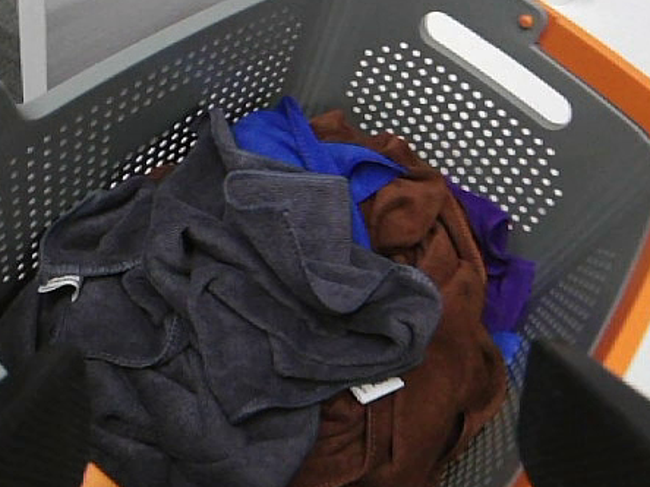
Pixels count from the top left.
fingertips to the left of the charcoal towel @ (234, 303)? (yes/no)
no
Up or down: where is the blue cloth @ (299, 142) in the image relative to the brown cloth @ (423, 385)?
up
The brown cloth @ (423, 385) is the target. Which way does the charcoal towel @ (234, 303) have to move in the image to reach it, right or left?
right
Which way must the blue cloth @ (299, 142) move to reach the brown cloth @ (423, 385), left or right?
right
To get to the blue cloth @ (299, 142), what vertical direction in the photo does the charcoal towel @ (234, 303) need to move in?
up
